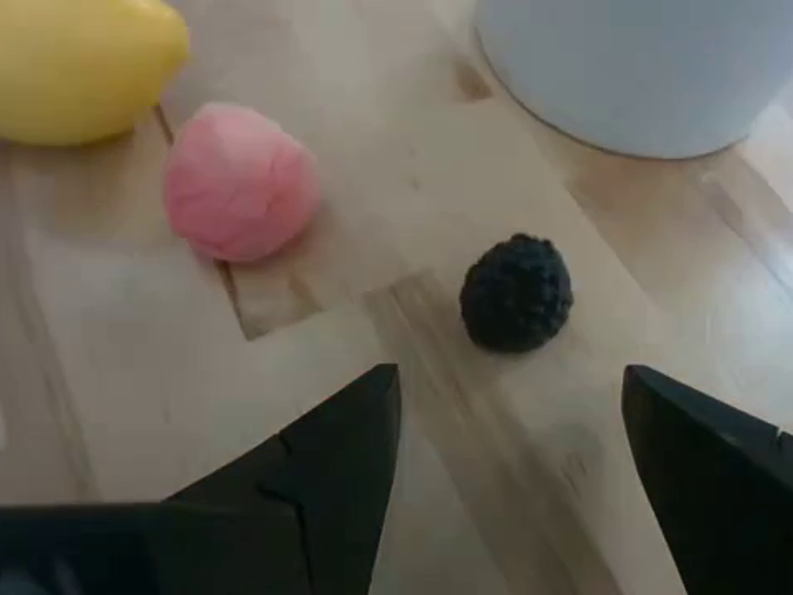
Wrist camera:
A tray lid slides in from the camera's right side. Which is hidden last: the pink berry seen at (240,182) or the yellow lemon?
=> the yellow lemon
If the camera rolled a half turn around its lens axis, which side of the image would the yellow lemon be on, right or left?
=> right
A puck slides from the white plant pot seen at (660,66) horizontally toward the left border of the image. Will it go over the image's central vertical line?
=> yes
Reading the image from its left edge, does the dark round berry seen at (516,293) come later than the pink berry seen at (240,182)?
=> yes
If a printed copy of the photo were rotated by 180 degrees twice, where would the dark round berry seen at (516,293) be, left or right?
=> right
